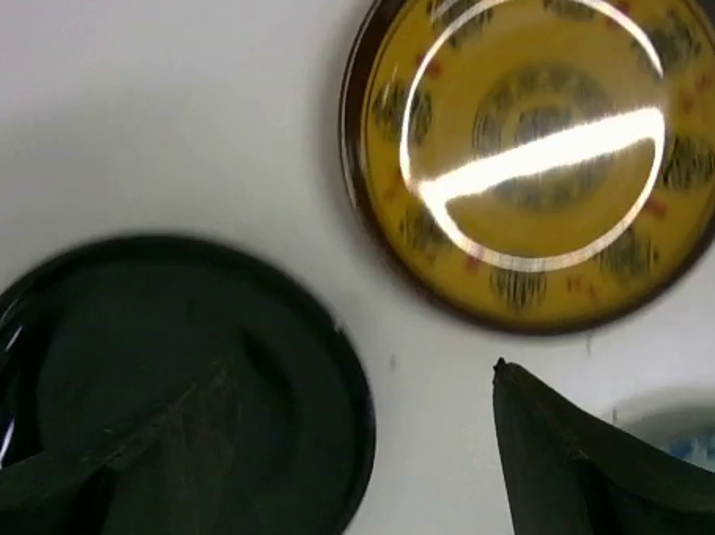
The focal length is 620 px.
Prompt: Looking at the image, is the black plate near x=104, y=334 situated on the gripper's left or right?
Response: Left.

Prompt: What is the depth gap between the gripper fingertips and the yellow plate near x=548, y=98, along the approach direction only? In centimeters, please.
Response: 12.2cm.

Prompt: How far to go forward till I'm level with the black plate near x=104, y=334? In centimeters, please.
Response: 5.2cm.

Prompt: Please say if the yellow plate near x=548, y=98 is on the left or right of the tool.
Response: Right.

